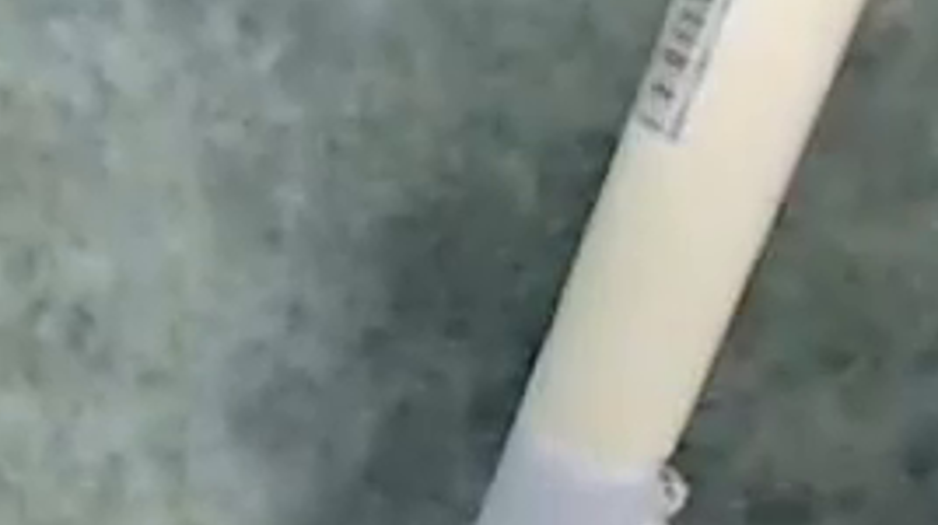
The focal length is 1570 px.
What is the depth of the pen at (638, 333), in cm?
11.4
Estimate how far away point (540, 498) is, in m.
0.118
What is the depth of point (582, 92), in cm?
11.7
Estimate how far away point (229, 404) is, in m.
0.127
